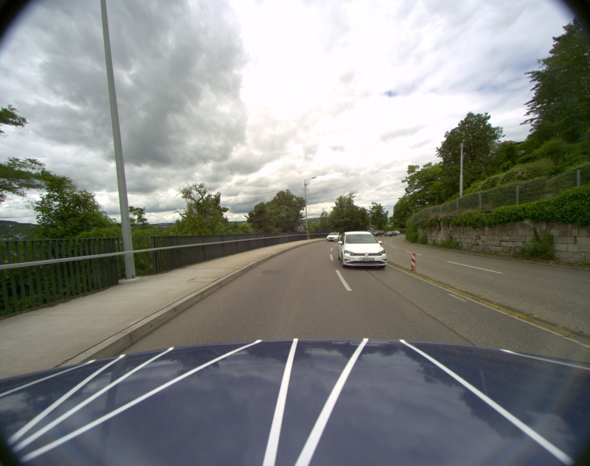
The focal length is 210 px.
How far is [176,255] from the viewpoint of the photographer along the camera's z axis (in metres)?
8.18

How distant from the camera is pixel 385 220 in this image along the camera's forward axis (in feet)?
239

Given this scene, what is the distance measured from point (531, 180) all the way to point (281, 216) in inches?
935

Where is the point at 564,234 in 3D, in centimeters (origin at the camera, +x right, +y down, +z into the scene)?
(1088, -4, 841)

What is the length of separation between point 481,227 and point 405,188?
99.6 feet

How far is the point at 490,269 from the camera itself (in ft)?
29.0

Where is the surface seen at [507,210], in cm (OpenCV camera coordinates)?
(1087, -127, 1063)

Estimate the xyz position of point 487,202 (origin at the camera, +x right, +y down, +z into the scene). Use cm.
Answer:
(1221, -209, 1321)

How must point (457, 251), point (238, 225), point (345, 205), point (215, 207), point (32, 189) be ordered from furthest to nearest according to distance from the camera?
1. point (345, 205)
2. point (238, 225)
3. point (215, 207)
4. point (457, 251)
5. point (32, 189)

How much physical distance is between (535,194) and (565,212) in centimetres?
272

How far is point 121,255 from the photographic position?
6068 millimetres

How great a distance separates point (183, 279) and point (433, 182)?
4050 cm

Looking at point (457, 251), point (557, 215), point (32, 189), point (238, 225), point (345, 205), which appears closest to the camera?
point (32, 189)

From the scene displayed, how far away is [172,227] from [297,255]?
9.96m

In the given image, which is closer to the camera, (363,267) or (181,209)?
(363,267)

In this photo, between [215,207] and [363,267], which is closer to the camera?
[363,267]

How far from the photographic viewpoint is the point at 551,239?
350 inches

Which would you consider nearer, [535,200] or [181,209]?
[535,200]

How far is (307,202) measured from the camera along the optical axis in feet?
125

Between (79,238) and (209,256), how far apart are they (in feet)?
15.9

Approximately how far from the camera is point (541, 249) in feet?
29.7

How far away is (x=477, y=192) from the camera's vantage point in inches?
620

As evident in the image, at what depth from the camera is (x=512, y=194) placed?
11230mm
